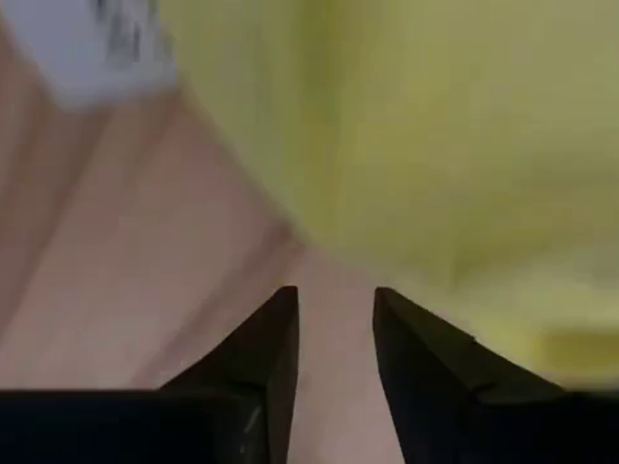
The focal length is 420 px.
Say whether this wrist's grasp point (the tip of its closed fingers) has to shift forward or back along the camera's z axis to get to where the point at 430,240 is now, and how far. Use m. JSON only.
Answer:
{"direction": "forward", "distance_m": 0.028}

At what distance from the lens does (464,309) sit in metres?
0.155

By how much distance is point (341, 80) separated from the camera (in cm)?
10.8

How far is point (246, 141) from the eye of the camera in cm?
11.6

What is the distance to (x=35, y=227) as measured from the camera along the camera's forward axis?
127mm

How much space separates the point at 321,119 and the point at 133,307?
0.306ft

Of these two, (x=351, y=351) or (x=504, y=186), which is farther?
(x=351, y=351)

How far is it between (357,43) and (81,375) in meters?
0.159

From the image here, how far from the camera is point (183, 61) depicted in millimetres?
104

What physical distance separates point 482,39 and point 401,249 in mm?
65

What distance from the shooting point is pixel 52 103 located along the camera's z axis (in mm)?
107

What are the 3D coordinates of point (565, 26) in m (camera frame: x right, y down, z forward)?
(0.064, -0.051, 0.104)

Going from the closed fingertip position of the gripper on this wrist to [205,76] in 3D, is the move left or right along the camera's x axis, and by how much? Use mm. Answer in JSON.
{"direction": "left", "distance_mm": 36}

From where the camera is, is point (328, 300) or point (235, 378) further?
point (328, 300)

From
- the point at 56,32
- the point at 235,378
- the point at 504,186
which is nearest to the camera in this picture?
the point at 235,378

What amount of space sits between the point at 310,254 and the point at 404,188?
37mm

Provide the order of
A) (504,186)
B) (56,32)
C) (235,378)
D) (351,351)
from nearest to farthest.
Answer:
(235,378), (56,32), (504,186), (351,351)

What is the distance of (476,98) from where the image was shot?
11.3 cm

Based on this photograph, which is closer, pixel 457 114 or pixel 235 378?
pixel 235 378

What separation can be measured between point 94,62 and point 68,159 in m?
0.029

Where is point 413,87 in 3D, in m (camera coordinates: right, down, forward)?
(0.027, -0.038, 0.110)

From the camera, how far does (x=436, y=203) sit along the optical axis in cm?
13.0

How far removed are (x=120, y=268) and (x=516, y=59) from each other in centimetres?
13.3

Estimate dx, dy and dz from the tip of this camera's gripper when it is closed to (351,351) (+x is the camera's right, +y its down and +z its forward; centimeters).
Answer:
(0.7, 2.7, 5.6)

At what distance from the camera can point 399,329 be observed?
0.282ft

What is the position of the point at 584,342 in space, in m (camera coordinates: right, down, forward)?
(0.103, 0.041, 0.155)

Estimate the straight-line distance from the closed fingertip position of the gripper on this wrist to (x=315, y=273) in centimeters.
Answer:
3.5
